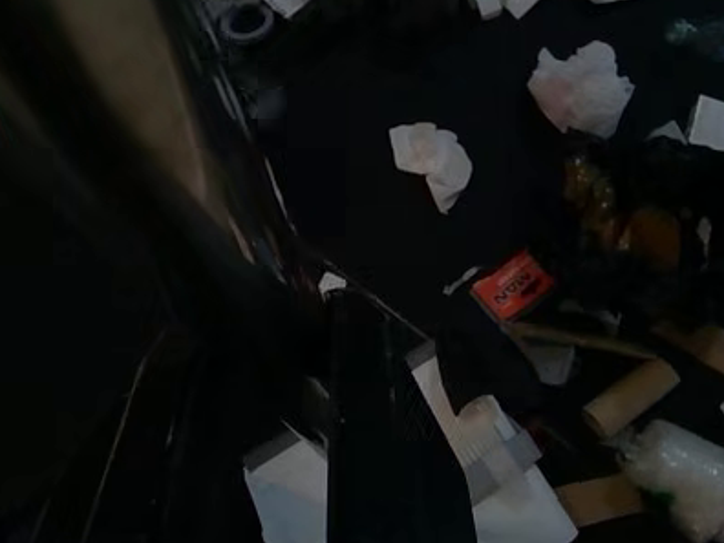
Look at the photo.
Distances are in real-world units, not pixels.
From pixel (624, 536) to pixel (479, 216) it is 27.9 cm.
From pixel (247, 68) to pixel (295, 271) it is 65.1 cm.
From pixel (437, 105) to pixel (640, 251) it is 22.4 cm.
Pixel (437, 105) appears at a camera distance of 68.0 cm.
